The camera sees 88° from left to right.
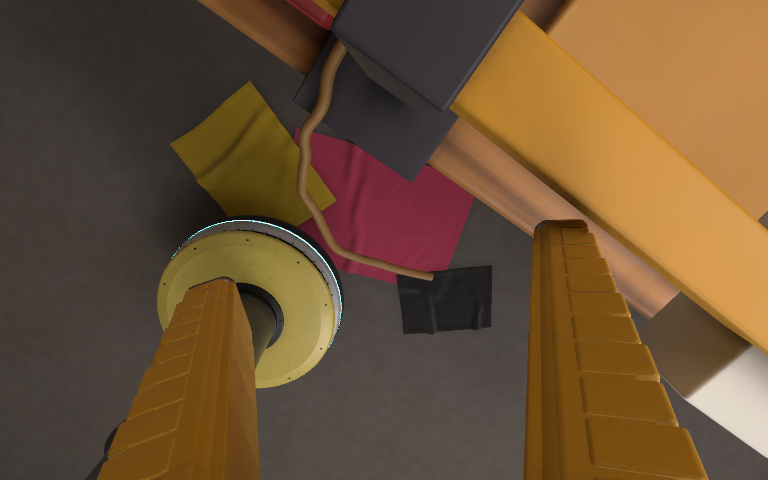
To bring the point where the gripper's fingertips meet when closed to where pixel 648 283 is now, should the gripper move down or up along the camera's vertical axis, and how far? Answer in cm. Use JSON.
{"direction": "down", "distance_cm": 2.7}

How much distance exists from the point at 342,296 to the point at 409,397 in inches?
21.99

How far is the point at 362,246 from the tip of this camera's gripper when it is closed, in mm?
1043

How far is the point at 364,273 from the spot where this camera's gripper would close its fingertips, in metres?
1.077

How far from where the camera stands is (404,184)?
1.147 meters

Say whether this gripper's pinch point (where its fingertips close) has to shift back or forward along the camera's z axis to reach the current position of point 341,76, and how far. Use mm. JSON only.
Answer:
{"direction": "forward", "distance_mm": 148}

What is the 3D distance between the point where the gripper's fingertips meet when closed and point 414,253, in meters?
1.054

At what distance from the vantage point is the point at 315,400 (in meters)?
1.409

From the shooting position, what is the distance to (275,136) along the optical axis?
1106 millimetres

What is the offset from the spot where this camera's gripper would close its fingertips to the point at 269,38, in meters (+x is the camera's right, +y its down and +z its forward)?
(-0.094, -0.181, 0.157)

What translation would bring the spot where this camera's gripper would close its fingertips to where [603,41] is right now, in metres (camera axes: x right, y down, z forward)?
(0.167, -0.168, 0.136)

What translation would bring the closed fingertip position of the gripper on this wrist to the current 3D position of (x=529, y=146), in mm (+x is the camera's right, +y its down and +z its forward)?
(44, -45, -45)

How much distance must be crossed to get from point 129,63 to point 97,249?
0.566 meters

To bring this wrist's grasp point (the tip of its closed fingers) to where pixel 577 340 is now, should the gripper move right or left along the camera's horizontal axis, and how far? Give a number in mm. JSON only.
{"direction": "right", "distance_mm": 40}

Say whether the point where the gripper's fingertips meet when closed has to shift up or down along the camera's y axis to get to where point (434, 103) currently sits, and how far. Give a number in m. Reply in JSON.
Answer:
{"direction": "up", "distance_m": 0.056}

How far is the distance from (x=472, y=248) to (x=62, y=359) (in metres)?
1.430

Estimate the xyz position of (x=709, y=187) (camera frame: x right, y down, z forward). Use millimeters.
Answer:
(103, -17, 126)

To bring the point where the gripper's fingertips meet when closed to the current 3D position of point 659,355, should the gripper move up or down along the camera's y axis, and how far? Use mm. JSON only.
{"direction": "down", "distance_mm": 39}

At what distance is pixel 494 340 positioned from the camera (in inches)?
52.06

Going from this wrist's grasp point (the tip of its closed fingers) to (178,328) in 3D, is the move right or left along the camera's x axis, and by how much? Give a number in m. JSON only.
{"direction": "left", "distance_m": 0.065}
